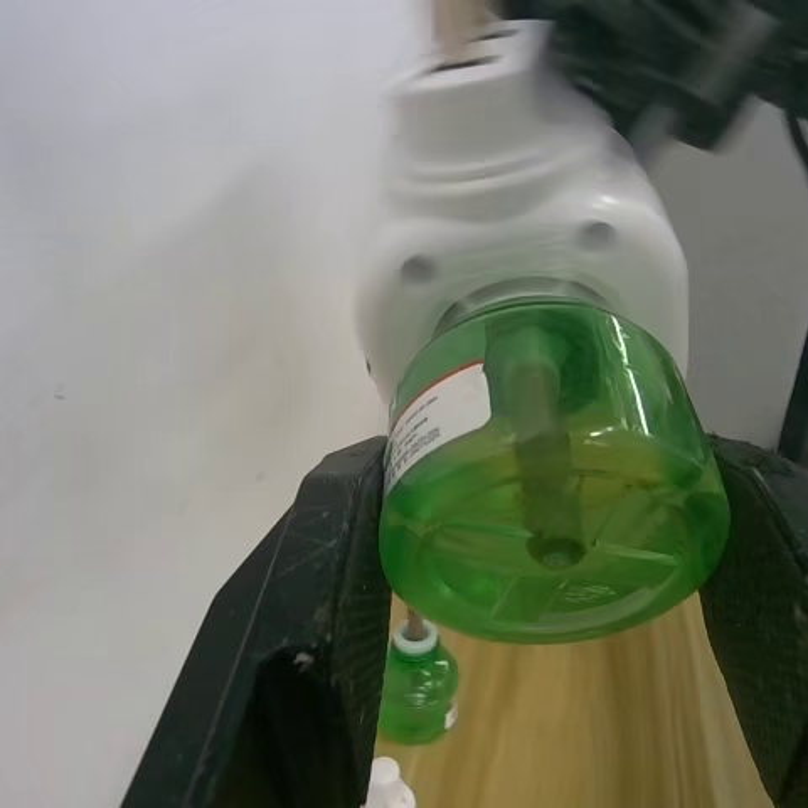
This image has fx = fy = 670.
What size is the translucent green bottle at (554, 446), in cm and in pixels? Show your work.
Actual span ≈ 4.4 cm
Endpoints: (554, 298), (554, 640)
Span in pixels = 640 − 298 = 342 px
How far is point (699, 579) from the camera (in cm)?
8.0
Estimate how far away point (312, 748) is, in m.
0.06
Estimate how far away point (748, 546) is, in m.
0.07
